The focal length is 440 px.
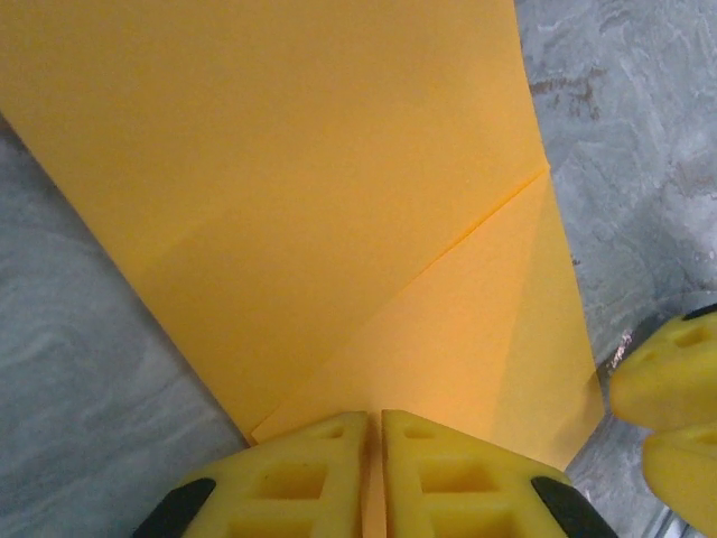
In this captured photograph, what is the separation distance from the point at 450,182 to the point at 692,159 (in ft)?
0.429

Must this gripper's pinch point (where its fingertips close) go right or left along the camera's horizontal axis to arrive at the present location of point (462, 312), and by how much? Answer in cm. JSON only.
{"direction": "right", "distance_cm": 2.2}

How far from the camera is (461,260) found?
0.102 meters

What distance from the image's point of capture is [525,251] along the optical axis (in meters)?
0.116

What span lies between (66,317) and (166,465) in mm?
29

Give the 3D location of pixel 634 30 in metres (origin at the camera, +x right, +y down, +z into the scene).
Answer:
(0.082, -0.072, 0.131)

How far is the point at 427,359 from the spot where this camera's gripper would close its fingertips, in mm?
21

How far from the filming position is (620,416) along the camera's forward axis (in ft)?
0.461

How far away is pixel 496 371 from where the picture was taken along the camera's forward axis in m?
0.116

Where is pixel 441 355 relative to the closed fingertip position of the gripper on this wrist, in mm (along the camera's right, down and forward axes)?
(17, -15, 11)

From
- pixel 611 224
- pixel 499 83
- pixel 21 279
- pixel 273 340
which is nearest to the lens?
pixel 21 279

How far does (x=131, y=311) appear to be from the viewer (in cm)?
6.5

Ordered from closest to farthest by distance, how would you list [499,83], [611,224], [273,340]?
[273,340], [499,83], [611,224]

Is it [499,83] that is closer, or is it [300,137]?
[300,137]

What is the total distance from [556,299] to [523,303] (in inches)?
0.62

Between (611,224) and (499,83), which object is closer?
(499,83)

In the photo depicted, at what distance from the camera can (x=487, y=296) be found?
0.110 m

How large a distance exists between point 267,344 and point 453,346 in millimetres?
47

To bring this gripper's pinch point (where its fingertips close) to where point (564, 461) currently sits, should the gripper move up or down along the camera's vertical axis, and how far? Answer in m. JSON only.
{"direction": "down", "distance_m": 0.029}

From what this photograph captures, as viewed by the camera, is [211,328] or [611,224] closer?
[211,328]

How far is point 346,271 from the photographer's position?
8.5cm

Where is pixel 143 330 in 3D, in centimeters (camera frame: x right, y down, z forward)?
(-3.3, 0.9, 6.6)

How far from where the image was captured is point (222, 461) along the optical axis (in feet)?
0.226

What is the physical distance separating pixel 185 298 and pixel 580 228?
4.41 inches

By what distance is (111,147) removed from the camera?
0.060 metres

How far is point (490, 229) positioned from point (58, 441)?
0.305 feet

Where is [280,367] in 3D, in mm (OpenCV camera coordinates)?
(-15, 18, 80)
